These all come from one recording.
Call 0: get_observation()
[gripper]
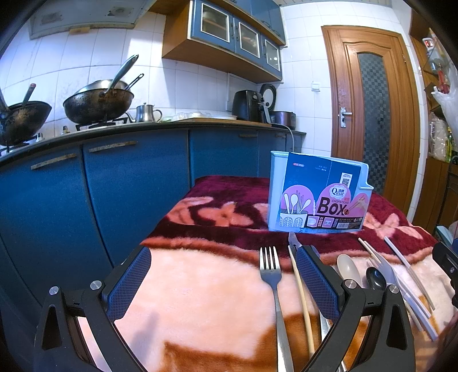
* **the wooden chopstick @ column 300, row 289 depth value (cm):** 15.0
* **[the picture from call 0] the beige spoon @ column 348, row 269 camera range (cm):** 16.3
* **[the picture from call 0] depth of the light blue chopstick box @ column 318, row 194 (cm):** 23.1
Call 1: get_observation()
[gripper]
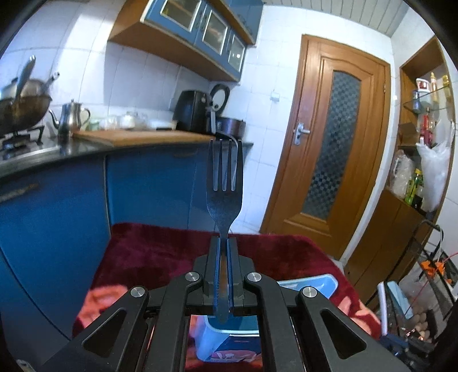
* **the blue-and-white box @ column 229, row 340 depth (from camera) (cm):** 12.0
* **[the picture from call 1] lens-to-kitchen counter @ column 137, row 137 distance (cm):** 47.4
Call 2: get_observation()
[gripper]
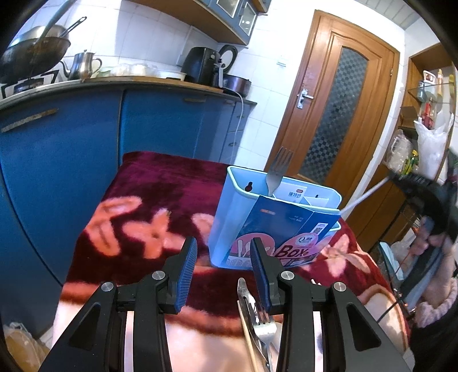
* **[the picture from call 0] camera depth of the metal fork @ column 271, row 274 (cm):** 17.6
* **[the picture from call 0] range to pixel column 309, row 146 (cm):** 145.5
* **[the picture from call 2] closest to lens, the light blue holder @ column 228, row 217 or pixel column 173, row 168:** light blue holder @ column 228, row 217
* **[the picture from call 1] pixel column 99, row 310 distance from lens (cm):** 18.1
